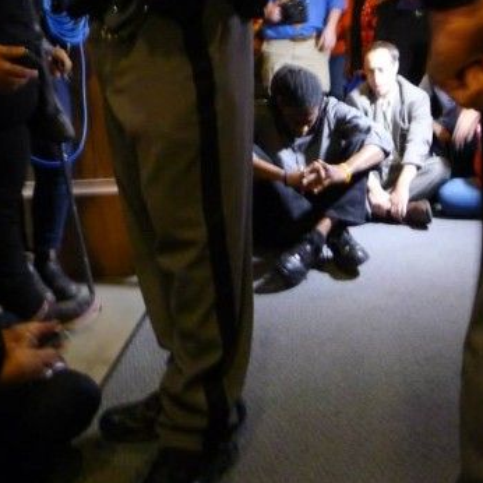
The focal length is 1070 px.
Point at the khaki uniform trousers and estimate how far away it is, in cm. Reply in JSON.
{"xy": [189, 203], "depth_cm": 217.2}
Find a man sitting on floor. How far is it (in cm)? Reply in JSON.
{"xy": [311, 175], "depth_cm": 401.5}
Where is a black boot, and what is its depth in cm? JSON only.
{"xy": [20, 295], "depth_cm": 295.6}
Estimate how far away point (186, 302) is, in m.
2.227
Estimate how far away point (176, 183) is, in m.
2.157
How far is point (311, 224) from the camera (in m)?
3.994
